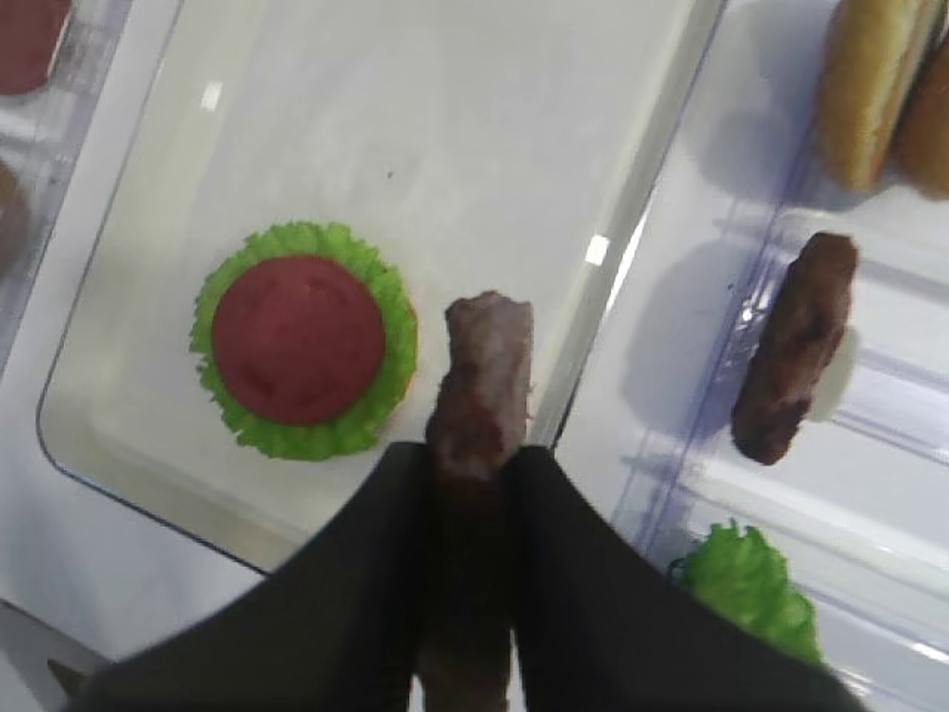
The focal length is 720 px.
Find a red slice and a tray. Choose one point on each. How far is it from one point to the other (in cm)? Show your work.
Red slice: pixel (298, 333), depth ≈ 33.7 cm
Tray: pixel (479, 140), depth ≈ 35.5 cm
Difference across the image ≈ 12.7 cm
Depth difference = 35.5 - 33.7 = 1.8 cm
Straight-line distance = sqrt(difference across the image^2 + depth difference^2) = sqrt(12.7^2 + 1.8^2) = 12.8 cm
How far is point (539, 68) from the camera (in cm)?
35.0
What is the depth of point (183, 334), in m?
0.384
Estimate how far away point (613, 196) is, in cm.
33.9
